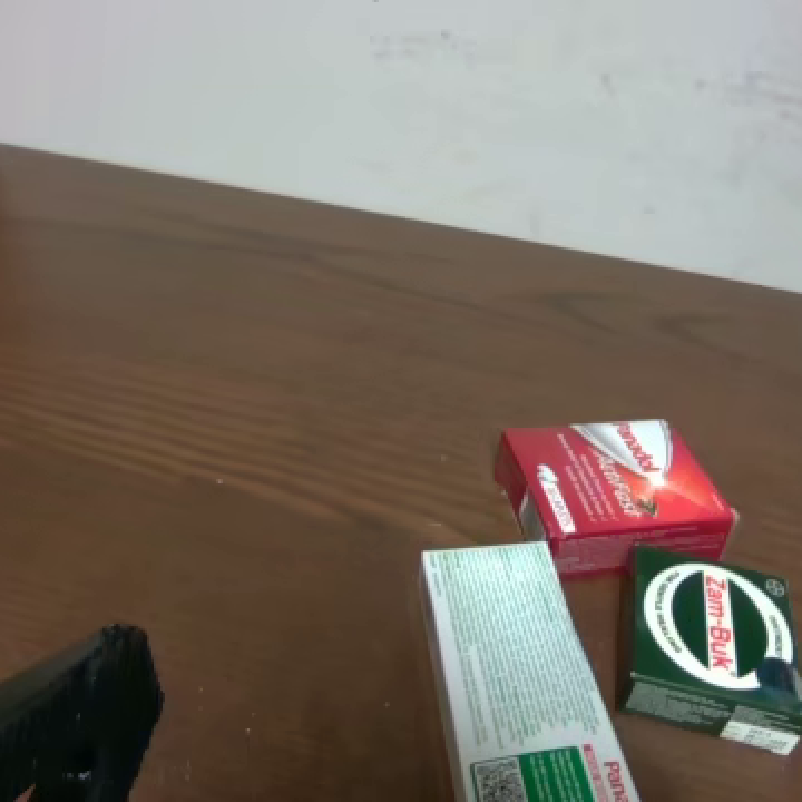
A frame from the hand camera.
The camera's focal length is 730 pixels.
Measure how far the green box @ column 711, row 678 sits above or below the gripper's centerline in the wrist view.
Answer:
A correction of 13 centimetres down.
How far does the hand need to go straight ahead to be even with the red box @ column 607, row 488?
Answer:
Estimated 20 centimetres.
How far left/right must the TCP travel to sit in line with the green box @ column 711, row 678?
Answer:
Best guess: 8 centimetres to the right.
Is the green box @ column 711, row 678 beyond where the jaws end up after a 5 centimetres advance along their pointing direction?
Answer:
yes
what sideways move puts the gripper in line with the red box @ column 607, row 488?
Answer:
That's 5 centimetres to the right.
